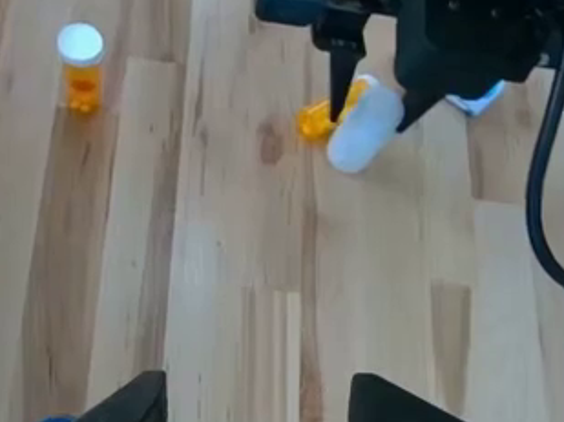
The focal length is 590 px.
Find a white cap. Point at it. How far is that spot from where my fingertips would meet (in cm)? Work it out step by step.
Where the fingertips would meet: at (270, 402), depth ~ 11.0 cm
White cap: at (79, 39), depth ~ 35.3 cm
Ahead = object depth - fingertip depth = 35.3 - 11.0 = 24.3 cm
Right of the fingertips ~ -9.2 cm
Down from the fingertips ~ -17.5 cm
Distance = sqrt(ahead**2 + right**2 + down**2) = sqrt(24.3**2 + (-9.2)**2 + (-17.5)**2) = 31.3 cm
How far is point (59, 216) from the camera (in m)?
0.385
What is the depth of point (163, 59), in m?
0.432
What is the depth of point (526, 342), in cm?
41.6
